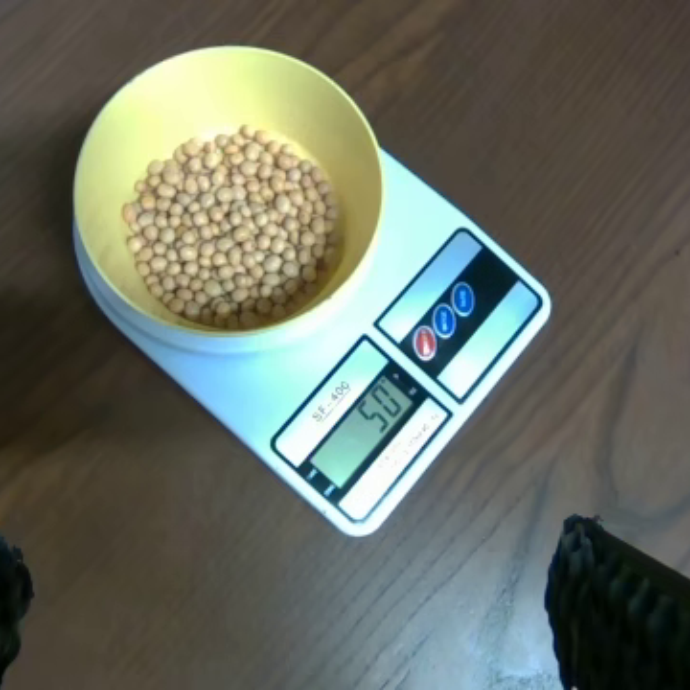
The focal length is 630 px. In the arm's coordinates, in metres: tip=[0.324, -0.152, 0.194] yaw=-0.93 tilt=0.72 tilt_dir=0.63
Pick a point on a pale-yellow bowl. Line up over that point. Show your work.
Pale-yellow bowl: at (215, 89)
Spot straight below the gripper: (282, 532)
Gap right in the image ~ -0.031 m
Gap up in the image ~ 0.184 m
Image right, in the arm's axes = (cos(yaw), sin(yaw)) = (cos(-0.93), sin(-0.93)) = (0.598, -0.802)
Image up, in the arm's axes = (-sin(yaw), cos(yaw)) = (0.802, 0.598)
Move = gap right * image right + gap up * image up = -0.031 * (0.598, -0.802) + 0.184 * (0.802, 0.598) = (0.129, 0.135) m
New position = tip + move = (0.324, -0.152) + (0.129, 0.135) = (0.453, -0.017) m
Distance to move = sqrt(0.129**2 + 0.135**2) = 0.187 m
Lined up already (within 0.02 m)? 0.187 >= 0.02, so no
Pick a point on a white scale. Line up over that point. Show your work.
White scale: at (347, 403)
Spot straight below the gripper: (282, 532)
Gap right in the image ~ 0.029 m
Gap up in the image ~ 0.057 m
Image right, in the arm's axes = (cos(yaw), sin(yaw)) = (cos(-0.93), sin(-0.93)) = (0.598, -0.802)
Image up, in the arm's axes = (-sin(yaw), cos(yaw)) = (0.802, 0.598)
Move = gap right * image right + gap up * image up = 0.029 * (0.598, -0.802) + 0.057 * (0.802, 0.598) = (0.063, 0.011) m
New position = tip + move = (0.324, -0.152) + (0.063, 0.011) = (0.387, -0.141) m
Distance to move = sqrt(0.063**2 + 0.011**2) = 0.064 m
Lined up already (within 0.02 m)? 0.064 >= 0.02, so no
